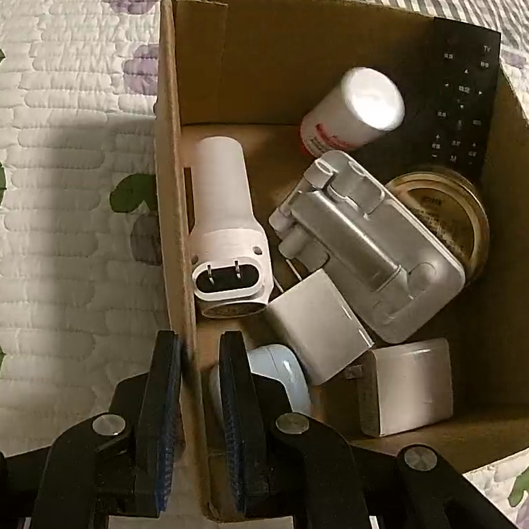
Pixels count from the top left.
Width-wise, the white bottle at (x=355, y=110) comes in at 3cm.
From where the picture was taken, the pale blue case at (x=288, y=364) is about 19cm away.
